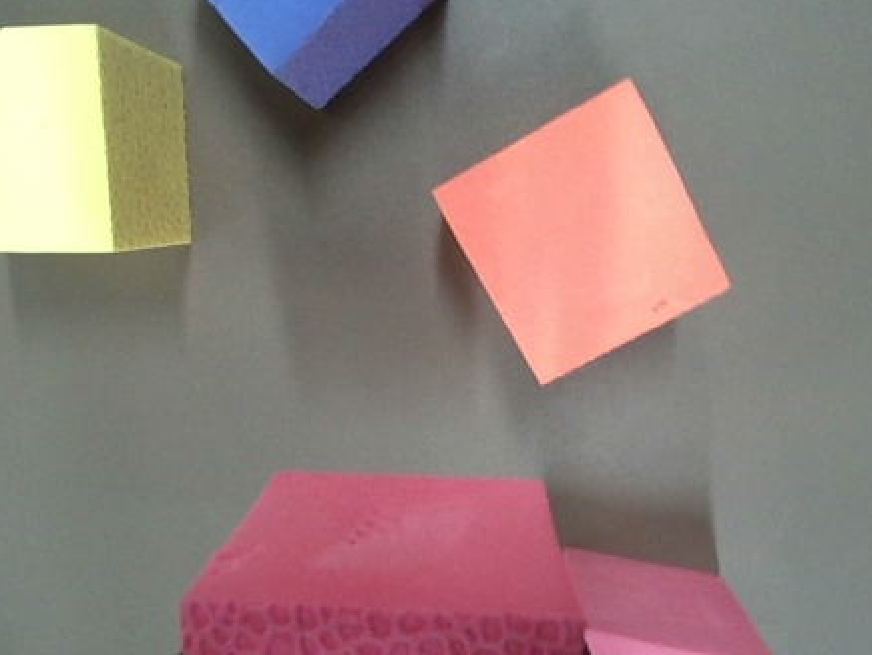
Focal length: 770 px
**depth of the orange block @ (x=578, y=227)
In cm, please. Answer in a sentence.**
From the lens, the orange block @ (x=578, y=227) is about 20.7 cm away.

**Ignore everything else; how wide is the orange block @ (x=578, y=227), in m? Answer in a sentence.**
Measured across, the orange block @ (x=578, y=227) comes to 0.058 m.

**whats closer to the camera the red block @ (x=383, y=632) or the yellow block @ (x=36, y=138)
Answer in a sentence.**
Of the red block @ (x=383, y=632) and the yellow block @ (x=36, y=138), the one in front from the camera's view is the red block.

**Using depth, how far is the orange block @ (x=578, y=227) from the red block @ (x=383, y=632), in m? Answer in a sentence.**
The 3D distance between the orange block @ (x=578, y=227) and the red block @ (x=383, y=632) comes to 0.130 m.

